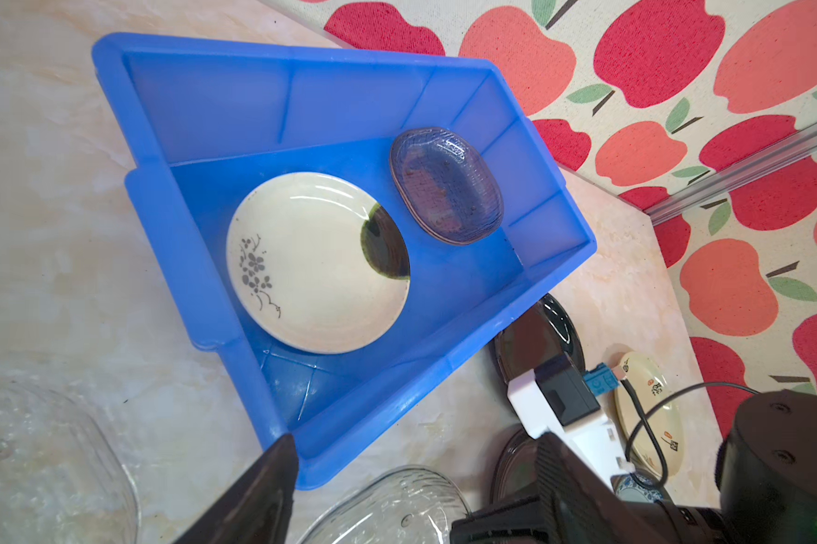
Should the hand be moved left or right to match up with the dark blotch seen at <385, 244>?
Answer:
Left, that's it.
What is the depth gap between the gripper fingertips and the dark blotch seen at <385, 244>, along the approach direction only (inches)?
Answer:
The dark blotch seen at <385, 244>: 9 inches.
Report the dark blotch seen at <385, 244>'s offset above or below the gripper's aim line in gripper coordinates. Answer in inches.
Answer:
Go 1 inch down.
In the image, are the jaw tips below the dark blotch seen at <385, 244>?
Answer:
Yes.
